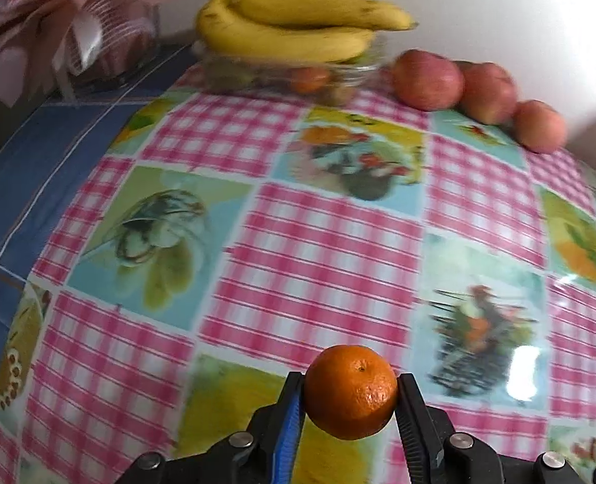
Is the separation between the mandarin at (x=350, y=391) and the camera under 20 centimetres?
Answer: yes
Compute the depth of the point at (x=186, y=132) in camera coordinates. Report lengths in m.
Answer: About 0.265 metres.
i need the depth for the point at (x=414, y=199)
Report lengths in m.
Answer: Estimated at 0.232 metres.
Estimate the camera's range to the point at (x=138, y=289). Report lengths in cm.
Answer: Maybe 18.8 centimetres.
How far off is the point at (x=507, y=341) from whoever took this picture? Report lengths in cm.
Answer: Somewhere near 17.5 centimetres.
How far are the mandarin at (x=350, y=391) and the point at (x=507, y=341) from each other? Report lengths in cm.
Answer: ~15.5 centimetres
